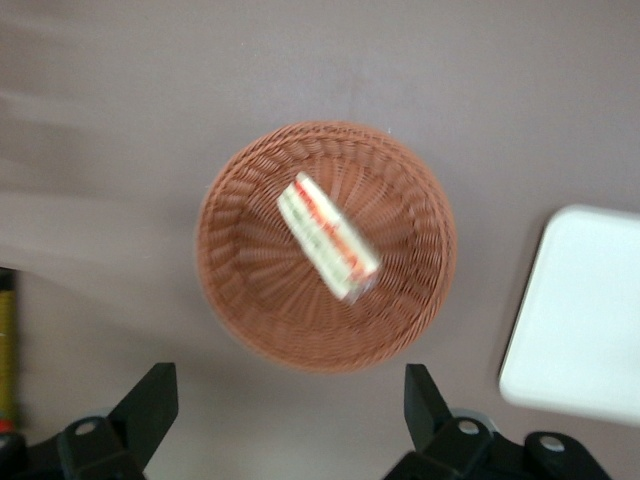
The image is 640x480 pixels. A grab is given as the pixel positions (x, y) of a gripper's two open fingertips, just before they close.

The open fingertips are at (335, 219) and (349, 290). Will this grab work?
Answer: No

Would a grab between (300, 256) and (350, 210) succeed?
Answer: Yes

